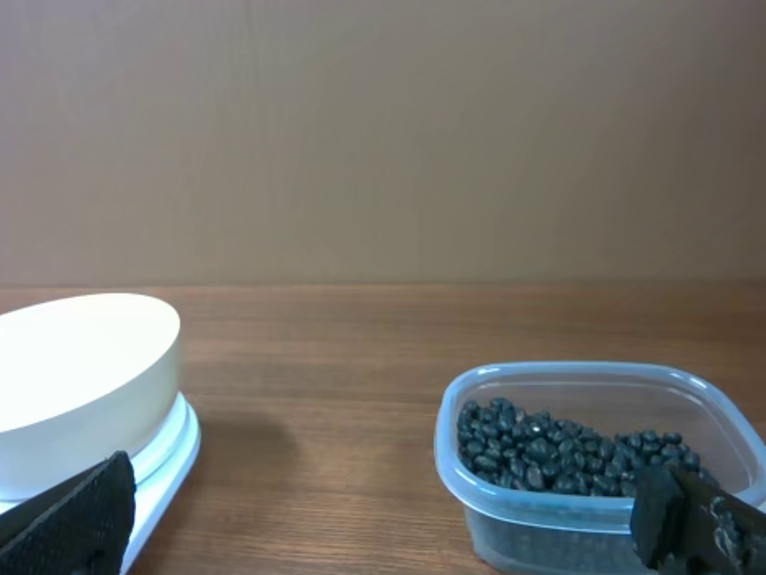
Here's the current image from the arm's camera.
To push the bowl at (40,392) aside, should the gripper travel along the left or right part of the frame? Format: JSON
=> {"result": "left"}
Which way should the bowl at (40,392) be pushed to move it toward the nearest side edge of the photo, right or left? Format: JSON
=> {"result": "left"}
